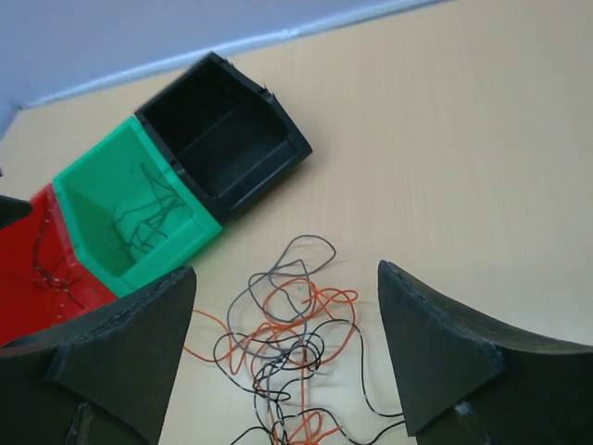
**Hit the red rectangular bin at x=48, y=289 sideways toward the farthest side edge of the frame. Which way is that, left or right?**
right

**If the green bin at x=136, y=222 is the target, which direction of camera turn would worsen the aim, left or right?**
right

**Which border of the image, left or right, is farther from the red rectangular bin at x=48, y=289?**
right

